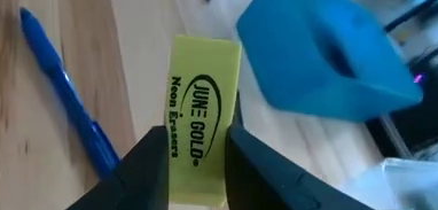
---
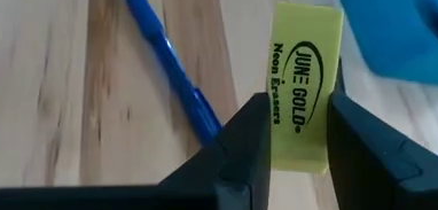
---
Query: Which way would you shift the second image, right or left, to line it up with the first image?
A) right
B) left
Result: B
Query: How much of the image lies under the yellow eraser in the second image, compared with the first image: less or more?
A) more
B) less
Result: A
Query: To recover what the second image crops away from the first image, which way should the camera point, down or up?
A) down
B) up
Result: B
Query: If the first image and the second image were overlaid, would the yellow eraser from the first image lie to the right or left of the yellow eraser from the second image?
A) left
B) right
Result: A
